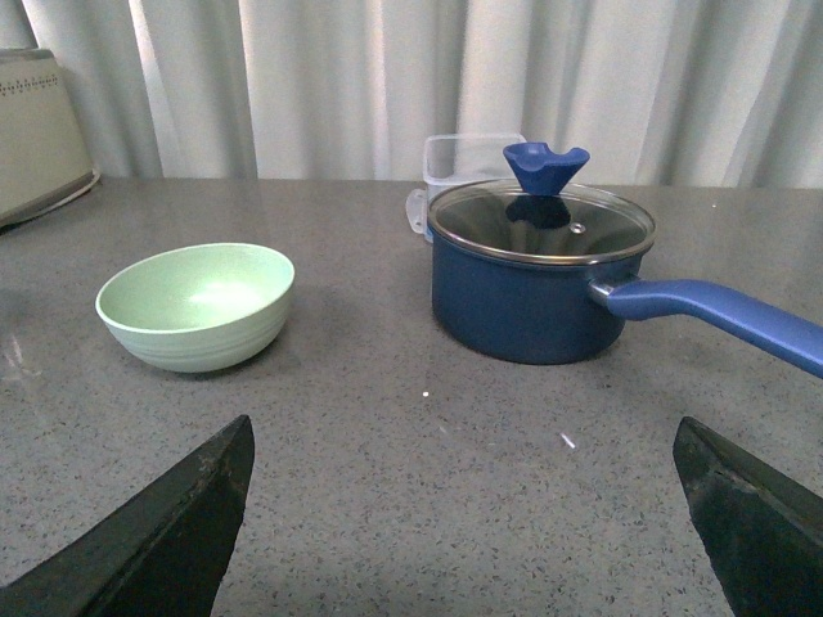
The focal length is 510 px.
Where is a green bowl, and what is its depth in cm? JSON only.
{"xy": [196, 304], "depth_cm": 42.6}
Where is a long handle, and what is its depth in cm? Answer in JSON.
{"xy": [720, 315], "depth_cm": 26.4}
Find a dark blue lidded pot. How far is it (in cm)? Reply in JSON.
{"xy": [539, 274], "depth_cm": 33.5}
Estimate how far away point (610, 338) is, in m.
0.38
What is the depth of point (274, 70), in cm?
71.2
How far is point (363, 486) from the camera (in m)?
0.28
